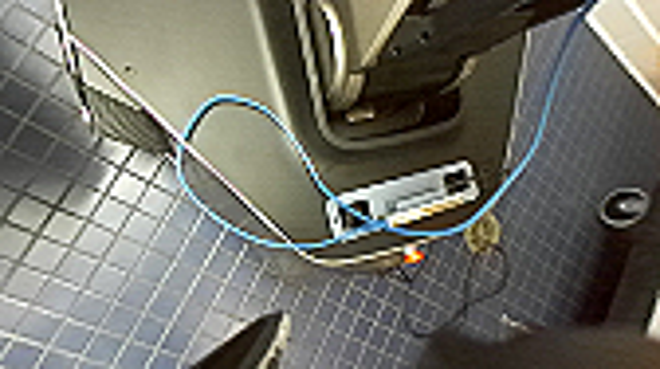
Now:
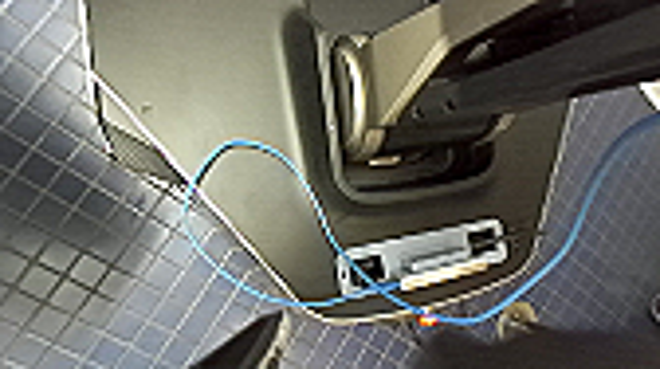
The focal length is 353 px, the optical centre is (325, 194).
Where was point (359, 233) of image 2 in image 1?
[348, 179]
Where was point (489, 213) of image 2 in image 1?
[459, 156]
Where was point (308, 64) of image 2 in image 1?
[285, 18]
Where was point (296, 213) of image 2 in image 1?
[285, 164]
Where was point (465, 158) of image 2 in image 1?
[435, 106]
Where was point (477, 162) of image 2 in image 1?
[446, 109]
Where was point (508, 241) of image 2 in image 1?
[478, 181]
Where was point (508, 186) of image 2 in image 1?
[475, 130]
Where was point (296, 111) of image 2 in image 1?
[276, 67]
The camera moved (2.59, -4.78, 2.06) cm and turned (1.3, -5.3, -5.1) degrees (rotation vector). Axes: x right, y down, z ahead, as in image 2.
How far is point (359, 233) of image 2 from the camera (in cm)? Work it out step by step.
In image 1: (348, 179)
Lens distortion: small
Without the rotation = (348, 179) rotated by (-1.3, 5.3, 5.1) degrees = (382, 190)
Disparity in y = 190 - 233 = -43 px
Pixels from centre = 190 - 194 = -4 px
Depth = (focal length * move down - pixels from centre * move ahead) / disparity = (353 * (-4.78) - (-4) * 2.06) / (-43) = (-1687.34 - (-8.24)) / (-43) = -1679.1 / (-43) = 39.0 cm
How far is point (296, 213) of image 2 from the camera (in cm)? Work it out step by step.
In image 1: (285, 164)
Lens distortion: small
Without the rotation = (285, 164) rotated by (-1.3, 5.3, 5.1) degrees = (320, 170)
Disparity in y = 170 - 213 = -43 px
Pixels from centre = 170 - 194 = -24 px
Depth = (focal length * move down - pixels from centre * move ahead) / disparity = (353 * (-4.78) - (-24) * 2.06) / (-43) = (-1687.34 - (-49.44)) / (-43) = -1637.9 / (-43) = 38.1 cm
